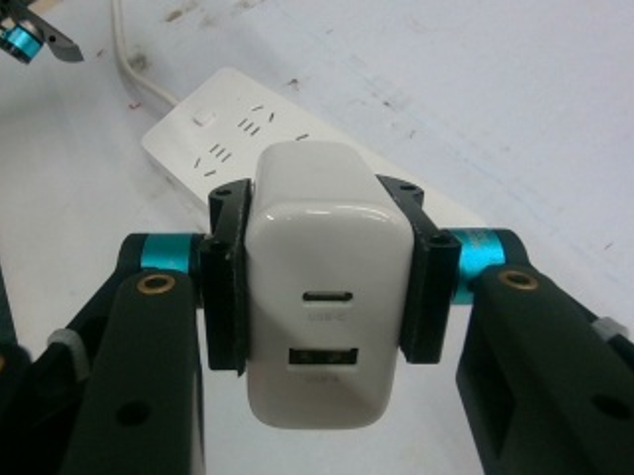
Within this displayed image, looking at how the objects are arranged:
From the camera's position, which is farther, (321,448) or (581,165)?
(581,165)

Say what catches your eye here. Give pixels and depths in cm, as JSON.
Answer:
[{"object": "white charger", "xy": [325, 276], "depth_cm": 8.7}]

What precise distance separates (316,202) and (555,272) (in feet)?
0.63

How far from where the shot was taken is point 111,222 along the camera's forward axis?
29.3 centimetres

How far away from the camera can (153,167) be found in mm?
310

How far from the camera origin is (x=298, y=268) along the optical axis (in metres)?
0.09

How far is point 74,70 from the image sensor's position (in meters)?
0.39

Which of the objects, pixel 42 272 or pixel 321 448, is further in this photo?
pixel 42 272

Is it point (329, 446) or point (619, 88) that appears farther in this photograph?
point (619, 88)

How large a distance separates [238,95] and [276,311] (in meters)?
0.23

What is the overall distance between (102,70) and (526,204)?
1.194 ft

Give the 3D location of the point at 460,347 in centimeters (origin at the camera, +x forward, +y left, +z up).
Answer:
(22.1, -7.1, -5.5)

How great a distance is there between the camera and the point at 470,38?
1.025ft

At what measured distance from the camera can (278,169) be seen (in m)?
0.10

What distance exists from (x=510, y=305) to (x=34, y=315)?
0.974 feet

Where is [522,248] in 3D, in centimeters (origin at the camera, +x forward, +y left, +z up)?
(9.6, -4.4, -0.2)

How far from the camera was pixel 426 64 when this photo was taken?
30.9 centimetres

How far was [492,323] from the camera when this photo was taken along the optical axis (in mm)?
75
